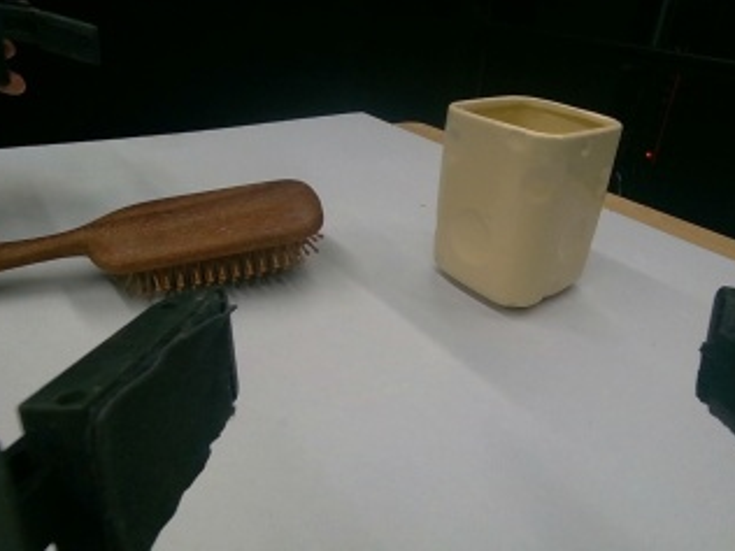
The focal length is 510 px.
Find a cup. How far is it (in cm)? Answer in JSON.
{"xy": [531, 147], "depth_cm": 25.4}
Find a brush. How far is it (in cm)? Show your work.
Position in the image: (226, 235)
Edge pixels: (120, 210), (134, 292)
Apparent size = sqrt((134 - 120)^2 + (292 - 210)^2) = 83 px
True size: about 5.0 cm
Depth = focal length * true size / apparent size = 510 * 5.0 / 83 = 30.7 cm
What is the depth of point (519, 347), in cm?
28.2
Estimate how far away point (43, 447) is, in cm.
5.7
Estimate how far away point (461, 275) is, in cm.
31.9
